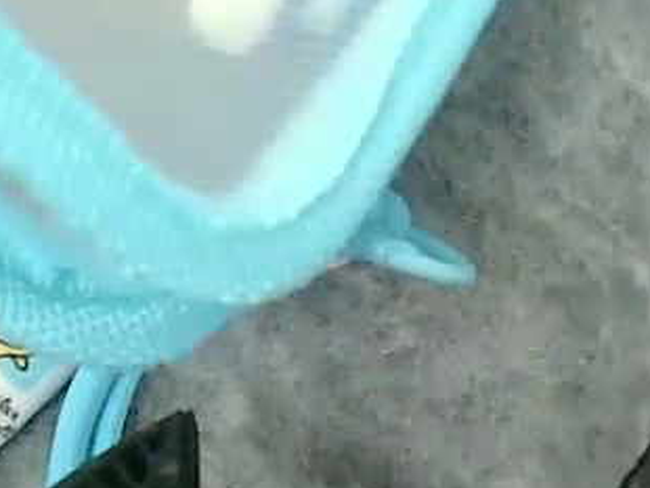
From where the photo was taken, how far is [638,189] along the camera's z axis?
0.181 metres

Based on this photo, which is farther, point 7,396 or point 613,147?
point 613,147

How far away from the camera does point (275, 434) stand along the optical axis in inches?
6.47

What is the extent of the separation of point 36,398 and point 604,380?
10.1 cm

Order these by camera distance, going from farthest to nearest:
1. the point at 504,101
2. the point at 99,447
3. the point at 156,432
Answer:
the point at 504,101 > the point at 99,447 > the point at 156,432

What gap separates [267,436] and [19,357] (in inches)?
1.77

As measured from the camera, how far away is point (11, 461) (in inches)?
6.20

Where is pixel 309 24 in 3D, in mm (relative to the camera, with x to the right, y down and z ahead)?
(-3, -40, 176)

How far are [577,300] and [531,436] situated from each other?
0.027m

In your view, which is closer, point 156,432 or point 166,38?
point 156,432

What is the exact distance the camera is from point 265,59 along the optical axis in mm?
173

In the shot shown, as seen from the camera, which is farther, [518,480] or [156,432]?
[518,480]

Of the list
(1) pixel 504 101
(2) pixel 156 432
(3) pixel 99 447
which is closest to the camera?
(2) pixel 156 432

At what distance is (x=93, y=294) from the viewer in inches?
5.10

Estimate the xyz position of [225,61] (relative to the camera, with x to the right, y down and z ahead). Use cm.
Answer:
(-1.8, -3.3, 17.2)

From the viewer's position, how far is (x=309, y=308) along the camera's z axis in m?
0.169

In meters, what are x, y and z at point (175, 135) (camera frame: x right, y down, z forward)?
(-0.027, -0.019, 0.168)

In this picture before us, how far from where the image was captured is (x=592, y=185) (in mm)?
180

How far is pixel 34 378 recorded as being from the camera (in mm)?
160

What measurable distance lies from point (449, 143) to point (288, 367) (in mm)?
52

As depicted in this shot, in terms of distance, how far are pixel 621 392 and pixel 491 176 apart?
0.151 feet

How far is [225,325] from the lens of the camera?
0.546 ft

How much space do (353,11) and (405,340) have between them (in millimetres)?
61
